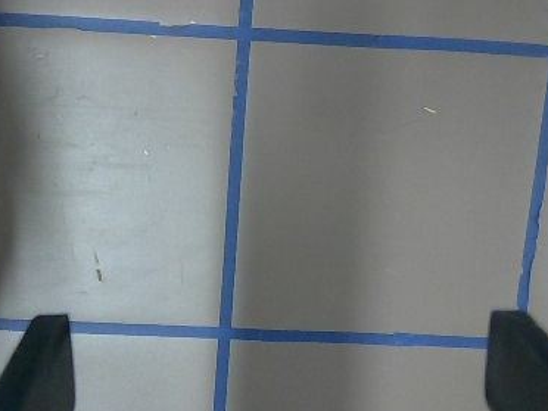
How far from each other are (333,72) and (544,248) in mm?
221

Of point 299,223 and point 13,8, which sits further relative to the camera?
point 299,223

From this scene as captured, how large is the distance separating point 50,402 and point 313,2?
423mm

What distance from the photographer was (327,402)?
0.578 m

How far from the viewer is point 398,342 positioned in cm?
57.2

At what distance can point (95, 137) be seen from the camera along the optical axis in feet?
1.667

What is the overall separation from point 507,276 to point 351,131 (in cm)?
17.4

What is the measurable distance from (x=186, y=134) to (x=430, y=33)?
0.198 metres

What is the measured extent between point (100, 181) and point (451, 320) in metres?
0.300

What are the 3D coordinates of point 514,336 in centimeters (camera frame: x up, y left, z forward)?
(-2.5, -4.6, 13.7)

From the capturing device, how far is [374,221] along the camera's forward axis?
54.6 cm

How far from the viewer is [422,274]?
1.837 feet

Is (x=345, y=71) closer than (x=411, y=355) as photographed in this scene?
Yes

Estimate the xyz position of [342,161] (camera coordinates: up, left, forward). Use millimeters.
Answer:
(34, -52, 532)

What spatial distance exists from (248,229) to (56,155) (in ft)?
0.512

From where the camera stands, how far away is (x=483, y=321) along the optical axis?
575 mm

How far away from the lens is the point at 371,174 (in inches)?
21.14

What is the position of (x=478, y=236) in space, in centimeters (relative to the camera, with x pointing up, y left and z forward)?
(-2.4, -16.0, 55.7)

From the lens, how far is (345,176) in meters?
0.535

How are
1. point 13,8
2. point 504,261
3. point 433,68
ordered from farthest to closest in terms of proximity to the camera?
point 504,261
point 433,68
point 13,8

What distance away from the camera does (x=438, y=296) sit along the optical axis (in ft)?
1.857

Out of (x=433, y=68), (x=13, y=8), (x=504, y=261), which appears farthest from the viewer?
(x=504, y=261)
